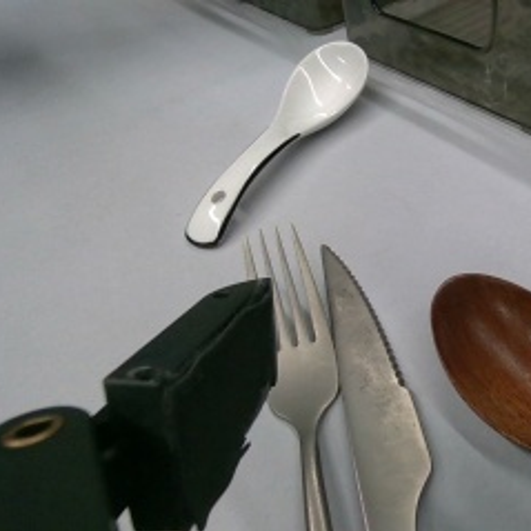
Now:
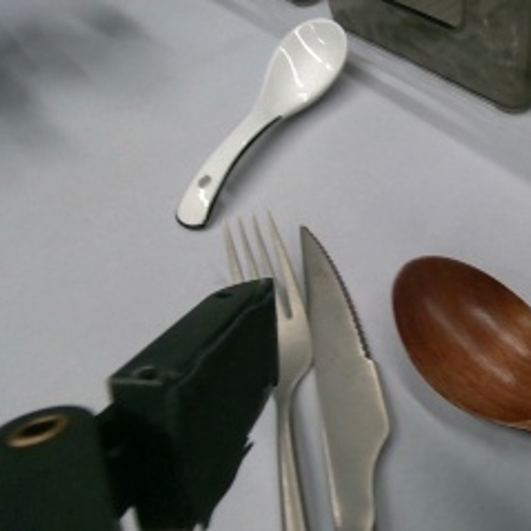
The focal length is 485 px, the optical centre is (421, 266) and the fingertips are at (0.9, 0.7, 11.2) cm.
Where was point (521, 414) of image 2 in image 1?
out of view
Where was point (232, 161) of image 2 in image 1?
[247, 177]
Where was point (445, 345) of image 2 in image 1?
[490, 371]
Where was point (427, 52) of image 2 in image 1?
[450, 76]
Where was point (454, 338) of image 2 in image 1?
[499, 363]
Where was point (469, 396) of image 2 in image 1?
[522, 428]
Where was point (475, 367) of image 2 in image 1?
[524, 395]
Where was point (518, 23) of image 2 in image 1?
out of view
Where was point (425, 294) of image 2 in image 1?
[466, 315]
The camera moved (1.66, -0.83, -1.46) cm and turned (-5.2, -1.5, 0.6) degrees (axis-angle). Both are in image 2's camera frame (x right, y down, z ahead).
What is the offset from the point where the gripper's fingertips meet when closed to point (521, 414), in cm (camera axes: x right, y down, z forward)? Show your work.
Match in image 1: out of view, so can't triangulate
Depth ≈ 14.2 cm
Right of the camera = (x - centre x) × depth / focal length = (521 - 421) × 14.2 / 485 = 2.9 cm
Down from the camera = (y - centre y) × depth / focal length = (414 - 266) × 14.2 / 485 = 4.3 cm
From the fingertips = (right, down, depth) - fingertips = (2.9, 4.3, 14.2) - (0.9, 0.7, 11.2) = (2.0, 3.6, 3.0) cm
Between the fingers? no
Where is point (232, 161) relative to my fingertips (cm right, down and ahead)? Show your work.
Match in image 1: (247, 177)
Lens distortion: small
With the camera's turn undone = (247, 177) rotated by (5.2, 1.5, -0.6) degrees = (257, 133)
Shift in y = 133 - 161 = -28 px
Pixels from centre = 133 - 266 = -133 px
Depth = (focal length × move down - pixels from centre × move ahead) / shift = (485 × (-0.83) - (-133) × (-1.46)) / (-28) = (-402.55 - 194.18) / (-28) = -596.73 / (-28) = 21.3 cm
Right of the camera = (x - centre x) × depth / focal length = (232 - 421) × 21.3 / 485 = -8.3 cm
Down from the camera = (y - centre y) × depth / focal length = (161 - 266) × 21.3 / 485 = -4.6 cm
From the fingertips = (right, down, depth) - fingertips = (-8.3, -4.6, 21.3) - (0.9, 0.7, 11.2) = (-9.2, -5.3, 10.1) cm
Between the fingers? no
